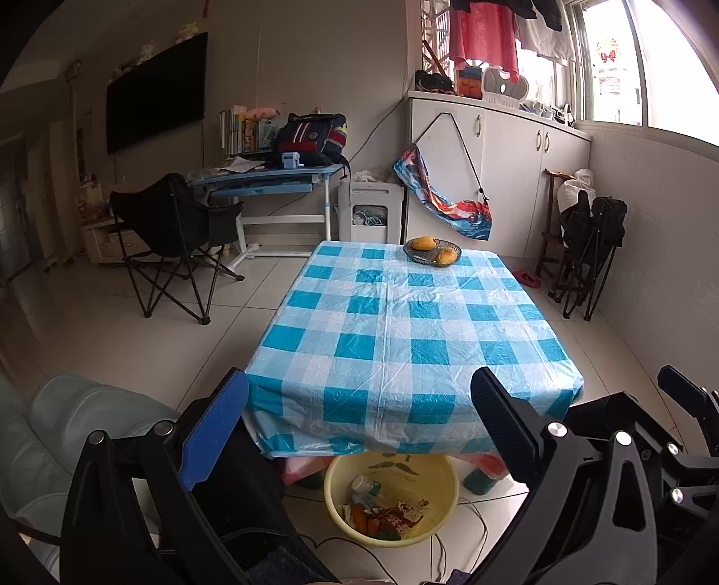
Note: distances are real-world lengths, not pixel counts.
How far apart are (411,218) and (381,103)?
745 mm

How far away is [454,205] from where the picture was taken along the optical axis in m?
1.41

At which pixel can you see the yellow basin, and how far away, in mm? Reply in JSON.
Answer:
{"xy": [391, 500], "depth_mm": 468}

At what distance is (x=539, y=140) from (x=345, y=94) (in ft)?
3.90

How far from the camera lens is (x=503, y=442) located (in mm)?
76

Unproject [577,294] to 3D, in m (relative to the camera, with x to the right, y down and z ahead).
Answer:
(1.230, 0.011, 1.192)

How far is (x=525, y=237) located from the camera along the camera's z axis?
1.49m

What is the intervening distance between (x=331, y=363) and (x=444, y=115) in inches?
55.30

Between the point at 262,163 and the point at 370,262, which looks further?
the point at 262,163

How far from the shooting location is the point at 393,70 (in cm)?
126.6

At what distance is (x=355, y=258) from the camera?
66.9 centimetres

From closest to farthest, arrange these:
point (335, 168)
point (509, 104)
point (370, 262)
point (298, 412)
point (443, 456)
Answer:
point (298, 412)
point (443, 456)
point (370, 262)
point (335, 168)
point (509, 104)

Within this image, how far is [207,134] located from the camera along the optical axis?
1.51 metres

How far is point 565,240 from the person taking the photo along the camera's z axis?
42.33 inches

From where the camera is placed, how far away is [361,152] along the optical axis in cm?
155.7

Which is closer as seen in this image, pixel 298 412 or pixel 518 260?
pixel 298 412

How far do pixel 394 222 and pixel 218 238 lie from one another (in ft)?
3.11

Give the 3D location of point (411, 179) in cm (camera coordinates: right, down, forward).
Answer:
(28.6, -59.0, 135.5)
